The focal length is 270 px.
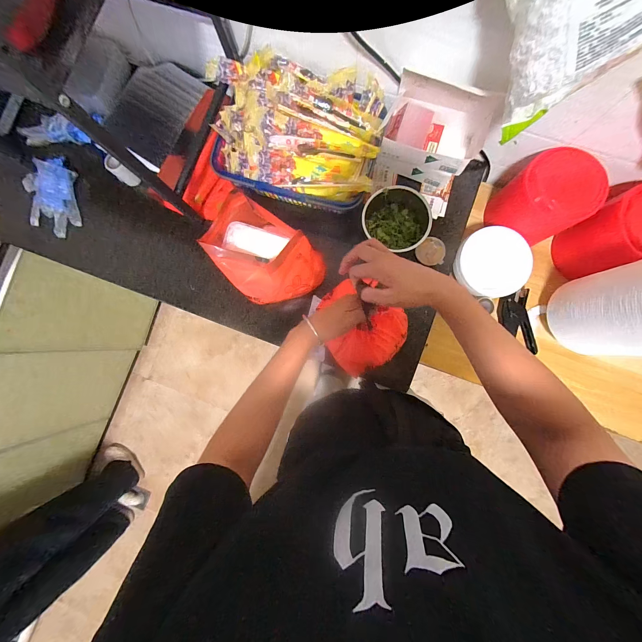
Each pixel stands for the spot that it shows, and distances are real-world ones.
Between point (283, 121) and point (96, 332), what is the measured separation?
114.0 cm

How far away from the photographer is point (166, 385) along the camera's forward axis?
1375mm

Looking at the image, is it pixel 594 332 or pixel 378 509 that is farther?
pixel 594 332

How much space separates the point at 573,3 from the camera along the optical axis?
0.28 metres

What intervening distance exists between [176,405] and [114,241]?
95.2cm

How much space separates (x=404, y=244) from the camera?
2.063ft

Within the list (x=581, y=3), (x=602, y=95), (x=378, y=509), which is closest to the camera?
(x=378, y=509)

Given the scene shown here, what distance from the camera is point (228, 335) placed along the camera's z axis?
56.78 inches

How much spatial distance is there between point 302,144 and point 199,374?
1227 millimetres

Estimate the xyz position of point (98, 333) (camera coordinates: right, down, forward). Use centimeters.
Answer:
(-94.0, 5.5, 114.1)

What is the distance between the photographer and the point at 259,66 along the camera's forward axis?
1.810 feet

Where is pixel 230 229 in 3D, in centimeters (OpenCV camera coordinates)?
(-18.4, -18.7, 55.1)

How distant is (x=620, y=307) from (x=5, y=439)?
5.482ft

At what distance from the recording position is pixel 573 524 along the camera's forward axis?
24.6cm

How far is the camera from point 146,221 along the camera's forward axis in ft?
2.20

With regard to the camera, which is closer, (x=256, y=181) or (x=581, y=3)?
(x=581, y=3)

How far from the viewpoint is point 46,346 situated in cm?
93.6

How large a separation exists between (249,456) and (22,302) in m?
0.97

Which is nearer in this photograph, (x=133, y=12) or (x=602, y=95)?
(x=602, y=95)

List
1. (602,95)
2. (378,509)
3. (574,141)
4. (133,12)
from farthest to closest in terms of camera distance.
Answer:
(133,12)
(574,141)
(602,95)
(378,509)

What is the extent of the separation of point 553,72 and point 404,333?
40.6 centimetres

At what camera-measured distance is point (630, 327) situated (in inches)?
17.82

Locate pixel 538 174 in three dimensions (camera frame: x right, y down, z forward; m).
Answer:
(0.435, -0.293, 0.540)
